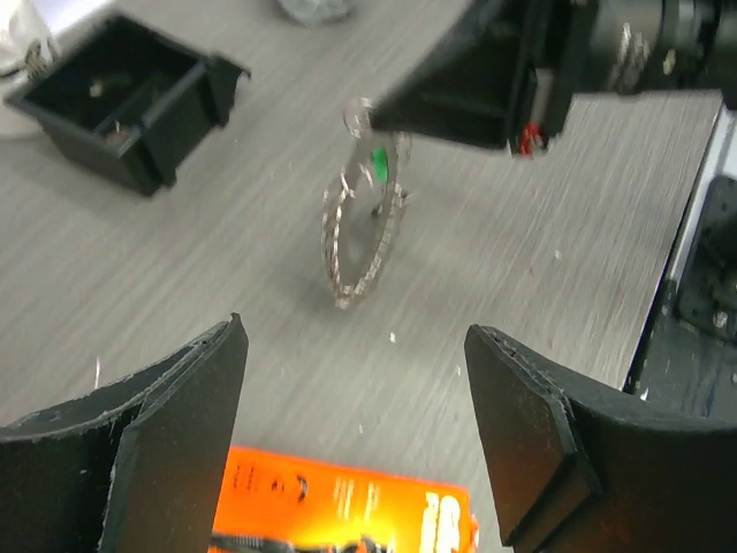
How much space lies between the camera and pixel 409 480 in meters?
0.318

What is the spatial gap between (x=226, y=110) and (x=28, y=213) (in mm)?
210

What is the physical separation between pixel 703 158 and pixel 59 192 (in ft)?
2.248

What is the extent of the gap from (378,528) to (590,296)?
27.7 cm

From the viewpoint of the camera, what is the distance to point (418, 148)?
48.3cm

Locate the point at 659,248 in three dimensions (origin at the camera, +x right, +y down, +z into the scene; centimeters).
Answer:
(29.2, -3.1, 45.1)

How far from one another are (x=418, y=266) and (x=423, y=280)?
1.5cm

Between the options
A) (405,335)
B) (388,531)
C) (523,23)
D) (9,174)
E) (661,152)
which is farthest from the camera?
(661,152)

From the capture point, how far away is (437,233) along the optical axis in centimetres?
43.8

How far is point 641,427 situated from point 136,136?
402 mm

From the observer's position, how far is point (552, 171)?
0.484 metres

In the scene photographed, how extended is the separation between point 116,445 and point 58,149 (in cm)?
48.8

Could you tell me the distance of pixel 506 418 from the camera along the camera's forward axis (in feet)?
0.366

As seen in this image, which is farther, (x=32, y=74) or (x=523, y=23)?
(x=32, y=74)

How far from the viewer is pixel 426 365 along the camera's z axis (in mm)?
380

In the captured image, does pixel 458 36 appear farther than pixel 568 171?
No

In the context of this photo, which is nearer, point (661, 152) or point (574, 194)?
point (574, 194)

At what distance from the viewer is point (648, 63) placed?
209mm

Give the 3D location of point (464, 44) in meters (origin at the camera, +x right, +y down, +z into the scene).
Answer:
(0.047, -0.115, 0.220)

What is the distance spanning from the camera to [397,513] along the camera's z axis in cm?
30.9

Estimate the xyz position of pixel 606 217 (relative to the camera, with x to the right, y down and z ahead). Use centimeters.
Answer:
(24.4, -6.4, 46.2)

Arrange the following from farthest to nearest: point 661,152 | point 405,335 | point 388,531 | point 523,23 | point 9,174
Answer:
point 661,152, point 9,174, point 405,335, point 388,531, point 523,23

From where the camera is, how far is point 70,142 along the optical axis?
0.387m
